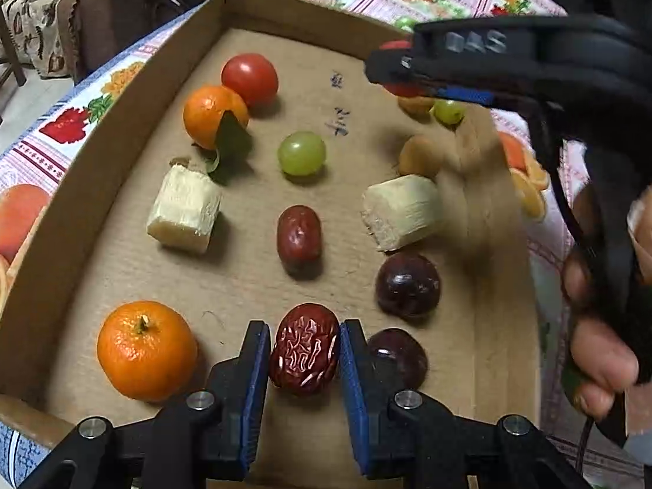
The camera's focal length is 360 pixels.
Say the depth of the cardboard tray.
(A) 21 centimeters (B) 13 centimeters (C) 35 centimeters
(B) 13 centimeters
Measured side to side, is the green grape larger than 1.1 centimeters?
(A) No (B) Yes
(B) Yes
What distance is the tomato from the camera at?
(A) 11 centimeters (B) 19 centimeters
(B) 19 centimeters
Camera-to-wrinkled red date range?
(A) 11 centimeters (B) 7 centimeters (C) 18 centimeters (D) 4 centimeters
(A) 11 centimeters
